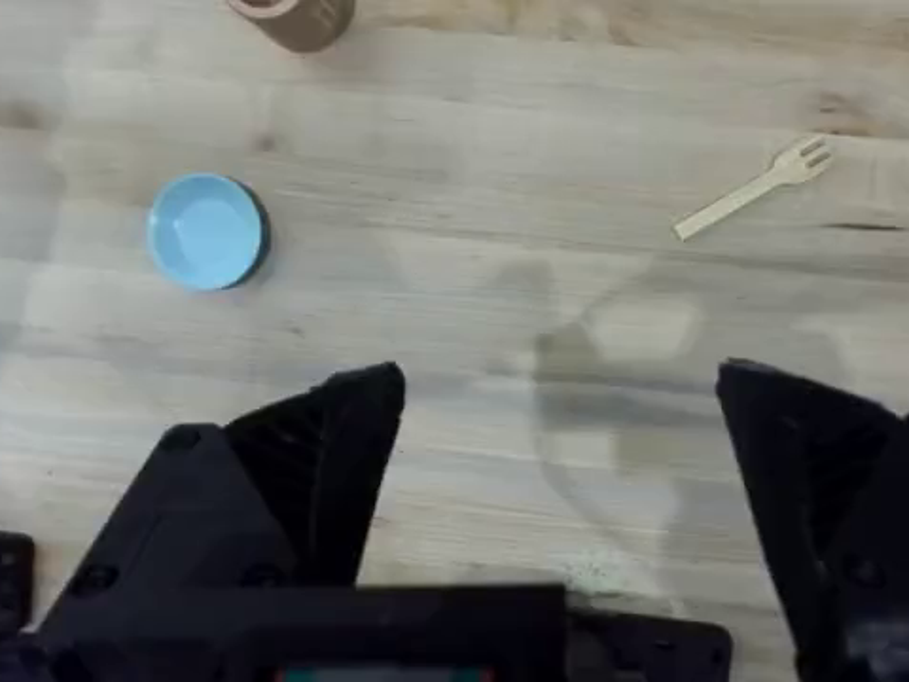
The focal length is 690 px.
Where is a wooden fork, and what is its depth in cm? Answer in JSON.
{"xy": [756, 186], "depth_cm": 45.4}
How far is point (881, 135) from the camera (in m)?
0.45
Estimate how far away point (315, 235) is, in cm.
47.6
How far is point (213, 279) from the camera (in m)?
0.47
